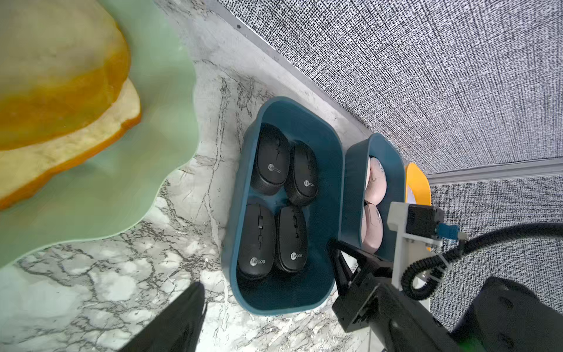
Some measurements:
| L/R offset to the pale green plate at (157, 157) | left 0.12m |
| the bread loaf at (61, 91) distance along gripper axis | 0.07m |
| the pale green plate at (157, 157) camera distance | 0.18m |
| the bread loaf at (61, 91) sideways correction | left 0.14m |
